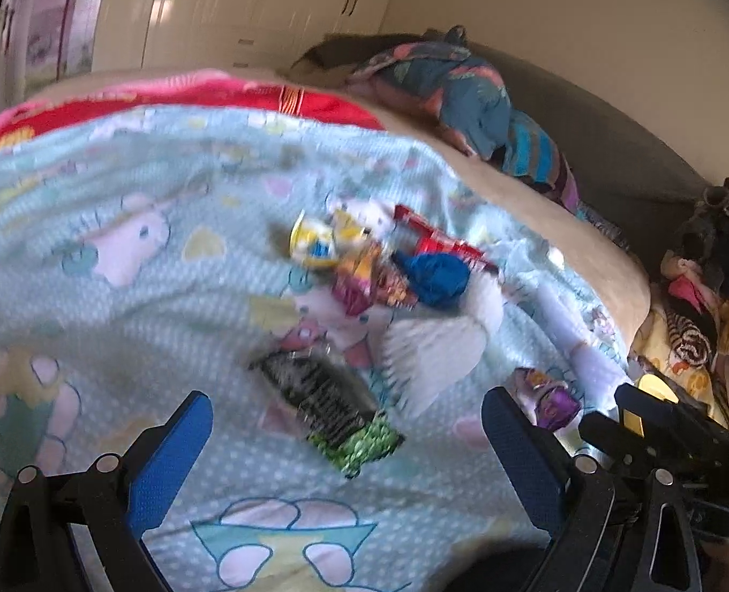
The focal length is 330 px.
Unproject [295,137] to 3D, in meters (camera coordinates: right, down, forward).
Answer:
(-0.101, -0.243, 0.457)

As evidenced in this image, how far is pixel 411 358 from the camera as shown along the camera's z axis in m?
0.169

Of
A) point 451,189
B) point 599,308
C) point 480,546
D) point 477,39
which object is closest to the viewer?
point 480,546

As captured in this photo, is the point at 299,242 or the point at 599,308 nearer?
the point at 299,242

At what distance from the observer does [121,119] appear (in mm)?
314

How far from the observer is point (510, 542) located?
0.127 m

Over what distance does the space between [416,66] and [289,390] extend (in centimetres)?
139.8

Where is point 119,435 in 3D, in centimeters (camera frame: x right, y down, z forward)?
(-10.7, 6.1, 10.6)

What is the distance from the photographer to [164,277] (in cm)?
19.2

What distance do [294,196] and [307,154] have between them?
5.58 inches

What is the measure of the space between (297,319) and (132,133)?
14.16 inches

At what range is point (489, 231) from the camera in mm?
420

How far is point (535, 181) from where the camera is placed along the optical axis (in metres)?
1.033

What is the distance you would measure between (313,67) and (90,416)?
5.348ft

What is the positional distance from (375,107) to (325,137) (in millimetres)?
853

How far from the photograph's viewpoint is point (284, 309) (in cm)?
20.7

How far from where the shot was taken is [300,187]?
32.0cm

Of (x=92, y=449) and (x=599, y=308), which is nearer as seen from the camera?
(x=92, y=449)

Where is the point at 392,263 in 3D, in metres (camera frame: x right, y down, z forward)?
(0.023, -0.026, 0.268)

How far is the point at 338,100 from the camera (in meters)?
0.643

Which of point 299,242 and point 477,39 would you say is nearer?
point 299,242

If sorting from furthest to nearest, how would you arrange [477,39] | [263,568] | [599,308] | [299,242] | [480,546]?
[477,39], [599,308], [299,242], [480,546], [263,568]

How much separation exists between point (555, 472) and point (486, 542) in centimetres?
10.1
